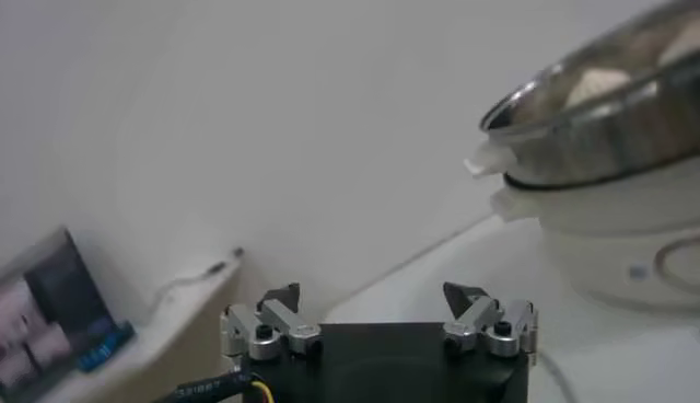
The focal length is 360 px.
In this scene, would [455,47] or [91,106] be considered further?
[91,106]

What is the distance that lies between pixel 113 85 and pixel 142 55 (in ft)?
0.29

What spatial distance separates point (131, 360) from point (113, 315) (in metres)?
0.46

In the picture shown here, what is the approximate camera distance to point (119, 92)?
0.71 m

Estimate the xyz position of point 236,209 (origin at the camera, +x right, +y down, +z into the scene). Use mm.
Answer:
(-245, 10, 755)

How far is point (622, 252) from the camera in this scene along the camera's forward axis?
31.2cm

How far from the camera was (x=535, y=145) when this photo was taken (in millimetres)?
317

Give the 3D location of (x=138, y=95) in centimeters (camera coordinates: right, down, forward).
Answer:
(-43.1, -21.8, 71.3)

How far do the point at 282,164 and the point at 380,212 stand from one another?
0.22 metres

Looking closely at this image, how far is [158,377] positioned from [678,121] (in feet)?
2.87

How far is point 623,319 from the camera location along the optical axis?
0.35m

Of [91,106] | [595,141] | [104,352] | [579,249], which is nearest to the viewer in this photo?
[595,141]

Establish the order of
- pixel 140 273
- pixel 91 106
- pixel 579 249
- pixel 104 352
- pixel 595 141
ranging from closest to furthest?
pixel 595 141
pixel 579 249
pixel 104 352
pixel 91 106
pixel 140 273

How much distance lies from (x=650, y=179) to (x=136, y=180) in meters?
0.84

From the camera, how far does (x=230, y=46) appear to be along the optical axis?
0.68 metres

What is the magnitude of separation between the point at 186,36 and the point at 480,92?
57.3cm

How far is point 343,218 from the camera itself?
748 mm

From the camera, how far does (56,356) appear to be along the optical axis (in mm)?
767

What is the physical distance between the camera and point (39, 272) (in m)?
0.79

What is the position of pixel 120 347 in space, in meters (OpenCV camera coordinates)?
(-0.348, 0.213, 0.533)

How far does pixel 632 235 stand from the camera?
0.981 ft

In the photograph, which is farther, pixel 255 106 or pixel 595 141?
pixel 255 106

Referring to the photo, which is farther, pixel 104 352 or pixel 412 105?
pixel 412 105
